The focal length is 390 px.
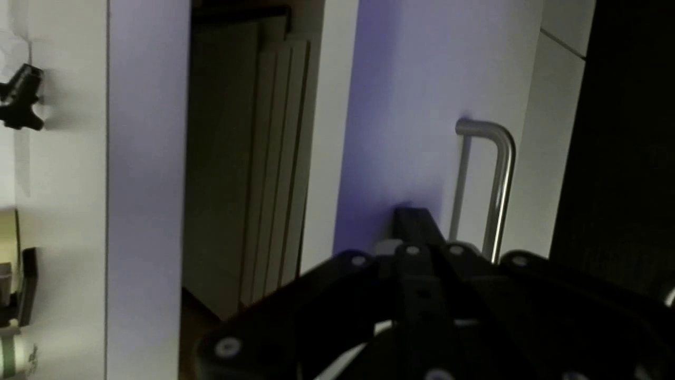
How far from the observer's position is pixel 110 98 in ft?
0.629

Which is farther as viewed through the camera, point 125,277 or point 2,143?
point 2,143

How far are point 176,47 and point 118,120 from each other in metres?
0.050

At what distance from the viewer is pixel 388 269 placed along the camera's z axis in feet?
0.410

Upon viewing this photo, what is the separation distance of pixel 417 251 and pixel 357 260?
0.070 ft

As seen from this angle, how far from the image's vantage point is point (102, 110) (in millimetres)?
195

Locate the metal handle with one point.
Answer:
(502, 184)

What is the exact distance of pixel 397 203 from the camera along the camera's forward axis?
0.576 feet

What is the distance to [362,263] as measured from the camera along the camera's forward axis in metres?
0.118

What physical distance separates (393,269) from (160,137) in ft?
0.509

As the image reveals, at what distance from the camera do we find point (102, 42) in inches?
7.50

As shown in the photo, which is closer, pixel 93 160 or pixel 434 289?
pixel 434 289

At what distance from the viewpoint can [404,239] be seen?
5.56 inches

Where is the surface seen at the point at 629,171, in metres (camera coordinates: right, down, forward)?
(0.559, -0.039, 0.749)

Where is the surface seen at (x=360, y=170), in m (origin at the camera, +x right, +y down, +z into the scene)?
(0.008, -0.009, 0.158)

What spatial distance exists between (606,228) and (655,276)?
11.4 centimetres

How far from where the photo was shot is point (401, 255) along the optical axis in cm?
12.5

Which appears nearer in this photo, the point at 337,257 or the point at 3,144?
the point at 337,257
